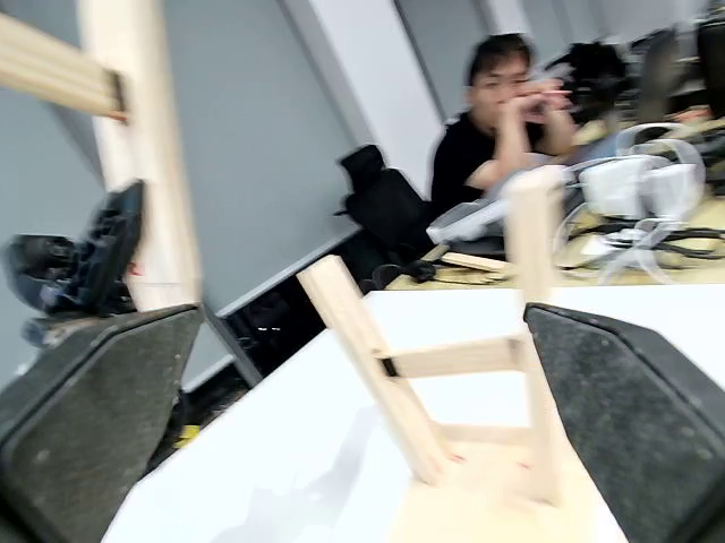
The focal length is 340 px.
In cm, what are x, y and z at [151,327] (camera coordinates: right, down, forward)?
(-4.4, 0.7, 7.2)

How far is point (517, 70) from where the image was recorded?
101.1 centimetres

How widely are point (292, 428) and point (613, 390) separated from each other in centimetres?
52.8

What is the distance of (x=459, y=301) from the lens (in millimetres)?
596

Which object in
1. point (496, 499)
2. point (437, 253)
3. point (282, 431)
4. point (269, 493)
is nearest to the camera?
point (496, 499)

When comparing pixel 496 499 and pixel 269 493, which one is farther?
pixel 269 493

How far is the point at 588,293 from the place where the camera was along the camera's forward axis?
442mm

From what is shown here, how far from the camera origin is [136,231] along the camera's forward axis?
18.9cm

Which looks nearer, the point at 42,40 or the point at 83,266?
the point at 42,40

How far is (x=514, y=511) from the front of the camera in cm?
24.6

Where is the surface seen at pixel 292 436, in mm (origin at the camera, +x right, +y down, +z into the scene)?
(-103, 215, 512)

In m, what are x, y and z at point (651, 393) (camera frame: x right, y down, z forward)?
(0.046, 0.016, 0.054)

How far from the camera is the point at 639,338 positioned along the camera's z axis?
61 millimetres

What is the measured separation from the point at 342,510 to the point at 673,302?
1.337ft

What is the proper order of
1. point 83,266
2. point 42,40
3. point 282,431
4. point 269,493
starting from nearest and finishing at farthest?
point 42,40, point 83,266, point 269,493, point 282,431

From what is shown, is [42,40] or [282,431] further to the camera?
[282,431]

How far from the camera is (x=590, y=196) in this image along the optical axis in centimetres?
56.3

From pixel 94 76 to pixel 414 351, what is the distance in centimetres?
25.6

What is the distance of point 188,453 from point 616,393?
726 mm

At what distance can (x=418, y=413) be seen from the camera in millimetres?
300

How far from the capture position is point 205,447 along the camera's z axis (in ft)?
2.013

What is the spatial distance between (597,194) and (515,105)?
2.006 feet

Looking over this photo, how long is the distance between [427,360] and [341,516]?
0.671 feet
